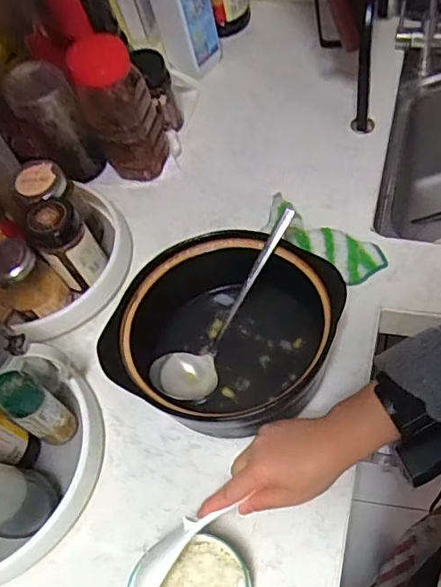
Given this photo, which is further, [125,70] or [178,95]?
[178,95]

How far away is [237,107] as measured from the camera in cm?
90.7

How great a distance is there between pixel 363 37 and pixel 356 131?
109 mm

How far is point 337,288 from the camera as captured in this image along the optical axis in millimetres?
557

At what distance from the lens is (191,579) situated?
436 millimetres

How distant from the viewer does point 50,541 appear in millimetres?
543

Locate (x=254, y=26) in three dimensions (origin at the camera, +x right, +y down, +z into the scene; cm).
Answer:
(7.3, -40.8, 100.1)

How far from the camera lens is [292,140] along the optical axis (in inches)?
33.51

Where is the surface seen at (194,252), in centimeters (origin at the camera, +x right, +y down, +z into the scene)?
(-2.3, -3.5, 62.8)

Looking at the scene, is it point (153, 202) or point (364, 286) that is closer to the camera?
point (364, 286)

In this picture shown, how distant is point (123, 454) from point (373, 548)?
88.4 centimetres

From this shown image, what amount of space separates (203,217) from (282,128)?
201 mm

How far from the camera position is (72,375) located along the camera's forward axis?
0.67 meters

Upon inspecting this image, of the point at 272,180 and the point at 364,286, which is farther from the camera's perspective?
the point at 272,180

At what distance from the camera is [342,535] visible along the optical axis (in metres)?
0.49

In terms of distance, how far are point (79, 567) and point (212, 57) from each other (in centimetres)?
79.7

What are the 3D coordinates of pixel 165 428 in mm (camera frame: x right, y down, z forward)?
(-61, 158, 602)

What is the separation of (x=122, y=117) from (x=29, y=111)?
0.401ft

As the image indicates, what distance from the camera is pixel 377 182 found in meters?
0.78

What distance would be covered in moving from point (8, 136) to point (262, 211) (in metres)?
0.35

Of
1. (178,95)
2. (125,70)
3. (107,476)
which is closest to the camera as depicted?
(107,476)

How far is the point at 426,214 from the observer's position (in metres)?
1.02

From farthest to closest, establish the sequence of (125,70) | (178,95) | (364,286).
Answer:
(178,95) > (125,70) > (364,286)
